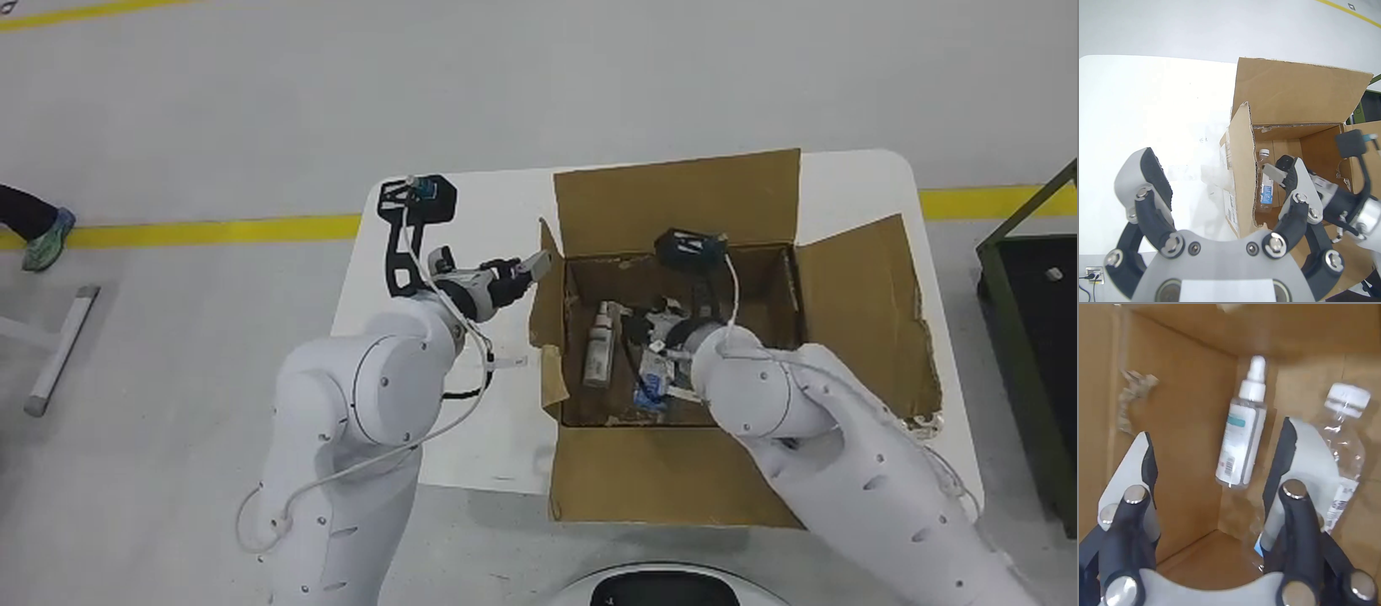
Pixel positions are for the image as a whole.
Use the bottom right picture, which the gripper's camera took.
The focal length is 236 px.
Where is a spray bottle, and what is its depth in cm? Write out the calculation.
Location: (1242, 432)
Edges: (1227, 418), (1264, 425)
Size in pixels = sqrt((1264 - 1227)^2 + (425 - 418)^2) = 38 px
Real size: about 4.0 cm
Distance = focal length * real size / size in pixels = 236 * 4.0 / 38 = 24.8 cm
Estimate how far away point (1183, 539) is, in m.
0.252
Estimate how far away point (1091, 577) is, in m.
0.071
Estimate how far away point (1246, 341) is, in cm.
20.7
